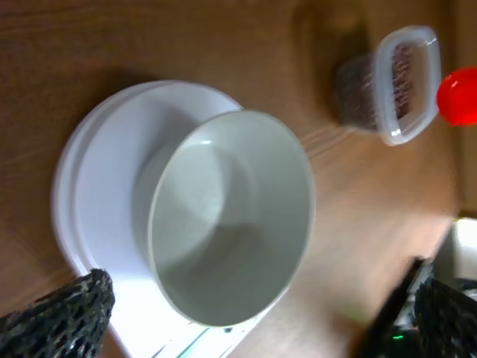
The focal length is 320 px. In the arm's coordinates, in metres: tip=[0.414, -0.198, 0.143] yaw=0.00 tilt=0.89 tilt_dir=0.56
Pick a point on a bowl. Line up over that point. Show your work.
Bowl: pixel (224, 190)
Spot straight below the gripper: (151, 250)
Offset right in the picture ≈ 0.071 m
Offset up in the picture ≈ 0.022 m
Picture right, in the arm's axes = (cos(yaw), sin(yaw)) = (cos(0.00), sin(0.00)) = (1.000, 0.000)
Picture up, in the arm's axes = (-sin(yaw), cos(yaw)) = (0.000, 1.000)
Move = offset right × picture right + offset up × picture up = 0.071 × (1.000, 0.000) + 0.022 × (0.000, 1.000) = (0.071, 0.022) m
Goal = tip + move = (0.414, -0.198) + (0.071, 0.022) = (0.485, -0.176) m
Length of the move = √(0.071² + 0.022²) = 0.074 m
Lined up already (within 0.02 m)? 0.074 ≥ 0.02, so no
